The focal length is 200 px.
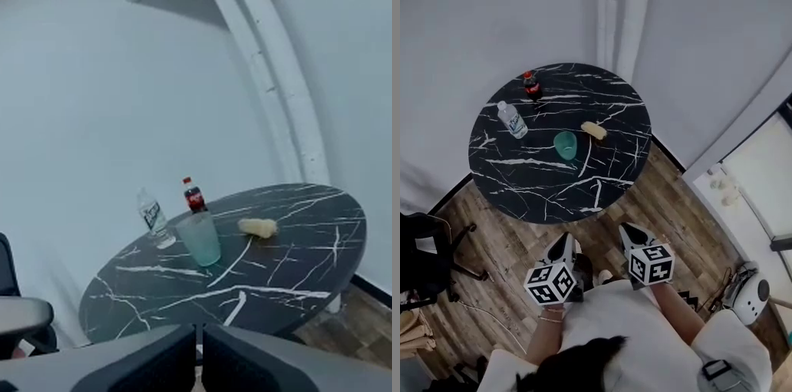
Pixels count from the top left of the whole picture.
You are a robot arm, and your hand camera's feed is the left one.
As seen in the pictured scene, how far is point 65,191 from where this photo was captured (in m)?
1.025

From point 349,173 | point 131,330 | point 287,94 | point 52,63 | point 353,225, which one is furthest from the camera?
point 52,63

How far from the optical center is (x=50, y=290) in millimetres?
1070

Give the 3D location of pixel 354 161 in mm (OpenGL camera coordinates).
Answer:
(628, 155, -698)

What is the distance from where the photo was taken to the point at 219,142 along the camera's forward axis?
1.124 metres

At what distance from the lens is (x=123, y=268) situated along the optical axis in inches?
22.65

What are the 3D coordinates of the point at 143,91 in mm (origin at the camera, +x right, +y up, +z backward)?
(-274, 562, -1037)

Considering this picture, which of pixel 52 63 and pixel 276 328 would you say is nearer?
pixel 276 328

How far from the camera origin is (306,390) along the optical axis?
3.8cm

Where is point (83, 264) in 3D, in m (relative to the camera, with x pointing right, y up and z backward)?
(-0.675, -0.390, -1.081)

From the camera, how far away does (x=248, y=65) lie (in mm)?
819

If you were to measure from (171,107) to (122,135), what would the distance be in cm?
29.6

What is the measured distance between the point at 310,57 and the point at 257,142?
52.8cm

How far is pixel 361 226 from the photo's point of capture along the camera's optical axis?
1.018 feet

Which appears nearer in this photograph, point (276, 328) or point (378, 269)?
point (276, 328)

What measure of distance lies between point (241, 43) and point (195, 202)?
70.7 centimetres

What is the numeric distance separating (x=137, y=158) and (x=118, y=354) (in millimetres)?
1080

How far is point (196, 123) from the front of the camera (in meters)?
1.096

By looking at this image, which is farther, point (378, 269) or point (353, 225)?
point (378, 269)

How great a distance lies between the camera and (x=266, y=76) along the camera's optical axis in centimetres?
75.0

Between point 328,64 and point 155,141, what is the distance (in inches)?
33.65

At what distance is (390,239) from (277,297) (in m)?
0.760

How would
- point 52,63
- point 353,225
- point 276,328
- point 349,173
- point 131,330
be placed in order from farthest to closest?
point 52,63 → point 349,173 → point 353,225 → point 131,330 → point 276,328
